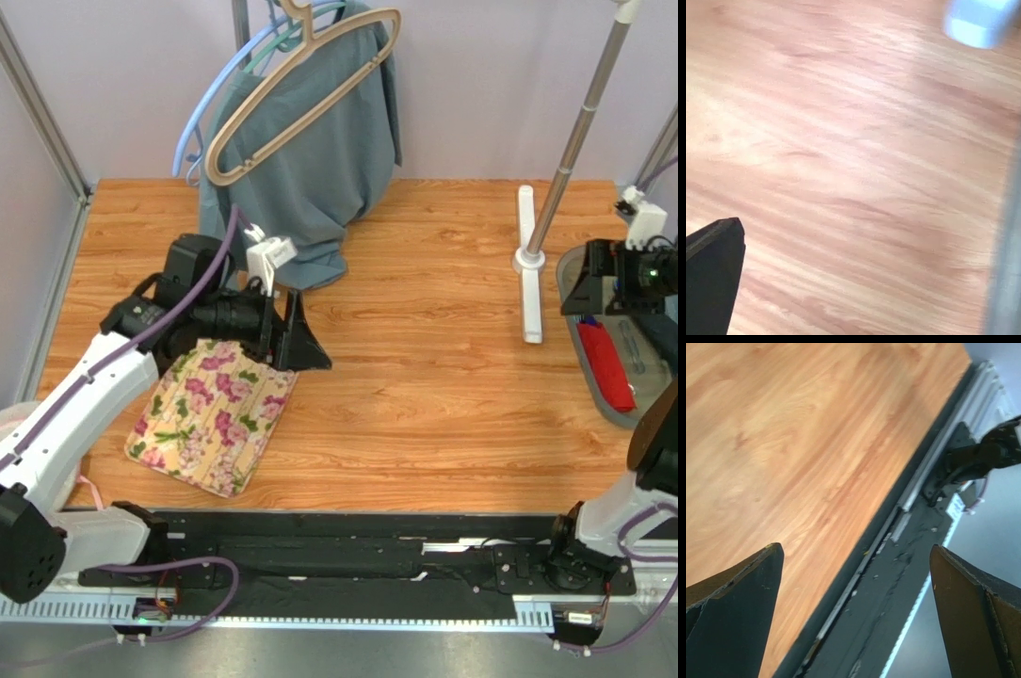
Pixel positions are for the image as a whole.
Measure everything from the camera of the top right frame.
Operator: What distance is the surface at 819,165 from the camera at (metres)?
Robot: 0.367 metres
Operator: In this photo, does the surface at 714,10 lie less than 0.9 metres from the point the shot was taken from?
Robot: yes
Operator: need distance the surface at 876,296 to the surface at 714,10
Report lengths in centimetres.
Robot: 22.5 centimetres
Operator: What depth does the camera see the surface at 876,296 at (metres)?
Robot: 0.374 metres
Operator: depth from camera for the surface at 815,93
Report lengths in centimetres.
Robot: 35.3 centimetres
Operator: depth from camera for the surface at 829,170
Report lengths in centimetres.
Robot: 36.3 centimetres
